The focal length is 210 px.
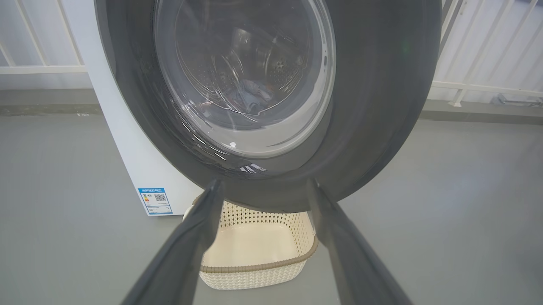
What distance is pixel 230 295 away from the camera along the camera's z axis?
1.434 feet

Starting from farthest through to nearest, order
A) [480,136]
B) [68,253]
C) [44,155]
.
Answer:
[480,136] > [44,155] > [68,253]

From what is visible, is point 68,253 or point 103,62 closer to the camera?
point 103,62

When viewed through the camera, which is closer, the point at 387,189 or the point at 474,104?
the point at 387,189

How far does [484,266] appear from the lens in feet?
1.669

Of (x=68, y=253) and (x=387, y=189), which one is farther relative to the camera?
(x=387, y=189)

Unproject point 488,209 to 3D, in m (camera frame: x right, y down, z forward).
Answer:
(0.764, 0.216, 0.684)

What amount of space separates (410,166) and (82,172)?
1265 millimetres

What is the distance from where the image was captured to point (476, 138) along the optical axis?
1.144m

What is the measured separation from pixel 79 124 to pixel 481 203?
1.635 meters

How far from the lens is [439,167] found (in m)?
0.888

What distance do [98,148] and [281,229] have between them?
0.762m

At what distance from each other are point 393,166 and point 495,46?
125.1cm

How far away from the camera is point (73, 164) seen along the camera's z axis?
70.1 cm

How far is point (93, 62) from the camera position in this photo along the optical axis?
0.347 meters

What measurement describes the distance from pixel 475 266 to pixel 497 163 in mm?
739

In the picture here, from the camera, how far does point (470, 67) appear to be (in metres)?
1.313

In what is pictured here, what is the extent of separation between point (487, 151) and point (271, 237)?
124.7cm

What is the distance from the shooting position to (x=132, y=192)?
0.648 metres

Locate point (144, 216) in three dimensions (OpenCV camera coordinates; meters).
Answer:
(-0.371, 0.203, 0.594)

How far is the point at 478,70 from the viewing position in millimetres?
1323

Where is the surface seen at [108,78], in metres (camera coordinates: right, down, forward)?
(-0.297, -0.128, 0.364)

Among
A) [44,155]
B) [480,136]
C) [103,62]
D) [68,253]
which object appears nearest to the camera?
[103,62]
